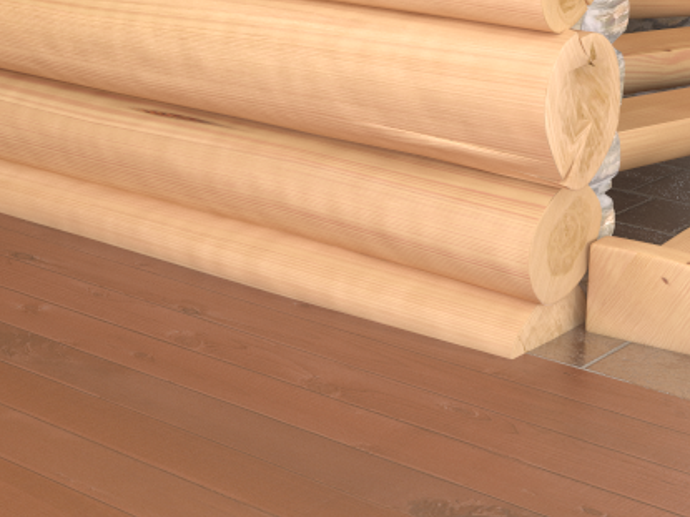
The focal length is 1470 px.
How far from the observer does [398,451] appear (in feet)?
11.6

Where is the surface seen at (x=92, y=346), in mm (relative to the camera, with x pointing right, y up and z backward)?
(-710, -251, -4210)

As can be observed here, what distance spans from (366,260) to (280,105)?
0.52 meters

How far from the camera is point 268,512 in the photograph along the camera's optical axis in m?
3.25

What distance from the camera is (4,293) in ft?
15.2

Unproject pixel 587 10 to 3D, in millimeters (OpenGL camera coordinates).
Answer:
(671, 680, -4105)

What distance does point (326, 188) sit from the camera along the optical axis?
4.47 metres

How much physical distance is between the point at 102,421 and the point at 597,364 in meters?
1.35

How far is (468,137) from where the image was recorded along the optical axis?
4024mm

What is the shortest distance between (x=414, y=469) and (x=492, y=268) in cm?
83

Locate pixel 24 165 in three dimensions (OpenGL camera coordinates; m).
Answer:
(-1.16, 0.33, -5.51)

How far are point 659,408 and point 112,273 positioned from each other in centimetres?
191

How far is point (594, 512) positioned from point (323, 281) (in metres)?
1.49

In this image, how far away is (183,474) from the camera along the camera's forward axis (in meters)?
3.44

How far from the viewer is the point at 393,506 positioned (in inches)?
129

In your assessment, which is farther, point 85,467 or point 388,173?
point 388,173

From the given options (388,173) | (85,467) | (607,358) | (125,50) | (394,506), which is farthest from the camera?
(125,50)

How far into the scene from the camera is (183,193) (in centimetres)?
491

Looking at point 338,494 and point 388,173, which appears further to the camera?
point 388,173

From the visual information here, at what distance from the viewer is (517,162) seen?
3.97 metres

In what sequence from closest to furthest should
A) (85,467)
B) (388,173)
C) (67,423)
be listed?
(85,467) < (67,423) < (388,173)

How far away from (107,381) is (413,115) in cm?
110
